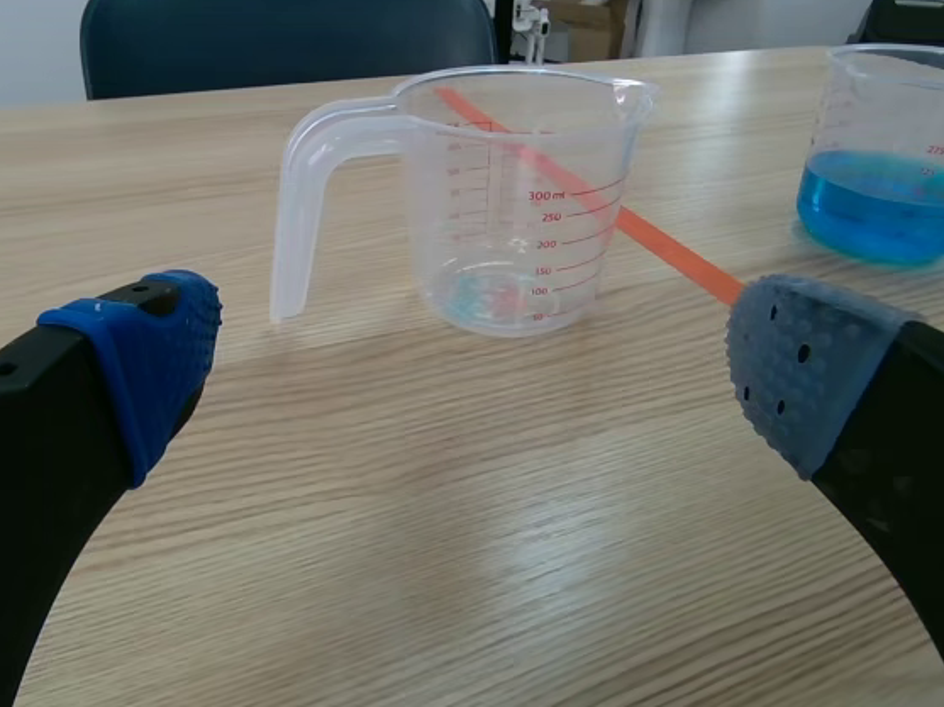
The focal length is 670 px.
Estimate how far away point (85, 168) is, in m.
0.426
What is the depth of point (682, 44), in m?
2.164
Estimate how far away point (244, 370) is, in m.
0.251
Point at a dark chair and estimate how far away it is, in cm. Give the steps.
Position in the image: (287, 22)
Endpoints: (81, 39), (484, 7)
Apparent span = √((484 - 81)² + (39 - 7)²) = 404 px
Physical span ≈ 42.9 cm
Distance from the camera = focal length · physical span / apparent span = 670 · 42.9 / 404 = 71.1 cm
